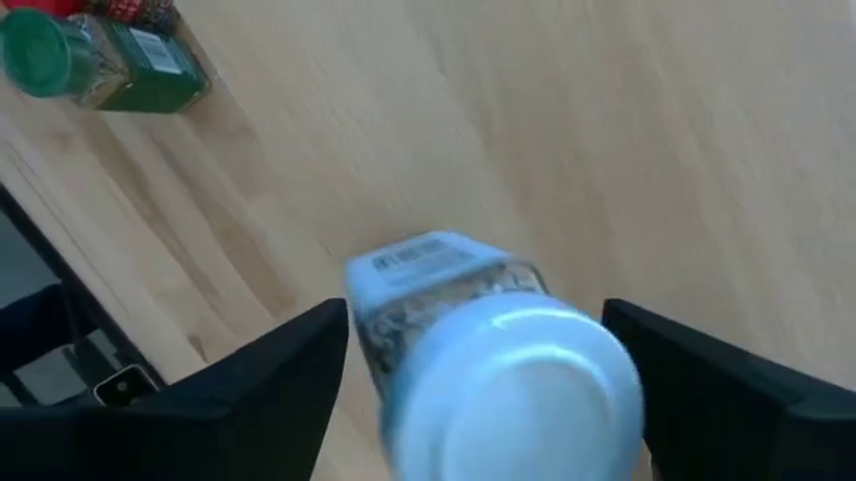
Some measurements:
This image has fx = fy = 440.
If this photo were flipped upside down, would the spice jar at (82, 58) appear below the white-lidded jar at (506, 380)?
yes
Using a camera frame where z increases straight out from the lens, is the z value of the spice jar at (82, 58) smaller than that of the white-lidded jar at (506, 380)?
no
Moving straight from the camera at a steady speed, which of the white-lidded jar at (506, 380) or the spice jar at (82, 58) would be reached later?
the spice jar
If this photo were flipped horizontally, left to right, would the spice jar at (82, 58) be on the right or left side of the white-lidded jar at (506, 380)?
right
If image x increased to the left instead, would the x of the white-lidded jar at (506, 380) minus the x of the spice jar at (82, 58) be positive or negative?
negative
